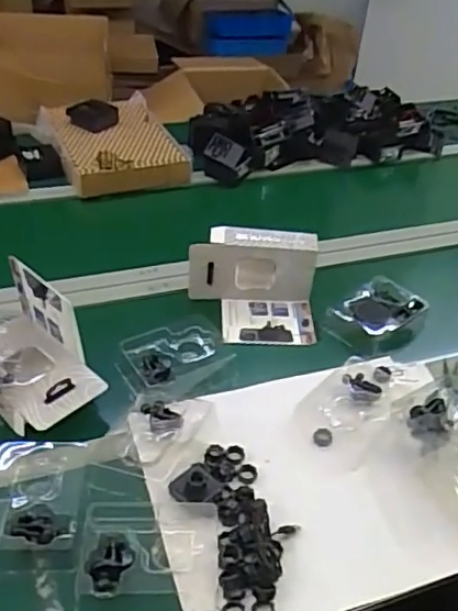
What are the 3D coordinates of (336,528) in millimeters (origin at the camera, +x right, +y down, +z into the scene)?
(139, 287, 799)

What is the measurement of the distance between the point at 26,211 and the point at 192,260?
0.507 m

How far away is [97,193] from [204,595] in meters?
0.973

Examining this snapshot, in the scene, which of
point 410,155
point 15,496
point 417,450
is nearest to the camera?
point 15,496

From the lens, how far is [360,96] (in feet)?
5.623

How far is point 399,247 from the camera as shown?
52.91 inches

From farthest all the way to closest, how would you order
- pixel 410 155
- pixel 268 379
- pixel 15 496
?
pixel 410 155
pixel 268 379
pixel 15 496

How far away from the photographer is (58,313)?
0.948 meters

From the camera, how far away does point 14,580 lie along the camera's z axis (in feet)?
2.393

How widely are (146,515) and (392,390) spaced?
39.3 cm

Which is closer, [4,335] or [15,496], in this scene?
[15,496]

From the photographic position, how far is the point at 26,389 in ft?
2.931

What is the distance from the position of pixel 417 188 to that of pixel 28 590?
4.706 feet

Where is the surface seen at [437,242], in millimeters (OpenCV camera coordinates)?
(450, -136, 1363)

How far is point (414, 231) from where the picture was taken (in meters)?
1.375

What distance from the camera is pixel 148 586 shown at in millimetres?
684

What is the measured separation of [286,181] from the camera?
1.600m

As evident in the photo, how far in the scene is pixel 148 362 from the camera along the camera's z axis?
98.7 cm

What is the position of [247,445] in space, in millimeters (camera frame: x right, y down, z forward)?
(27, 199, 889)

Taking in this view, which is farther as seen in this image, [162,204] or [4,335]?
[162,204]

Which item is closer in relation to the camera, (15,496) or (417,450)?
(15,496)

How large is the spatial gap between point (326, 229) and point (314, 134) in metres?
0.286

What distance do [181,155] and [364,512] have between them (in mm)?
954
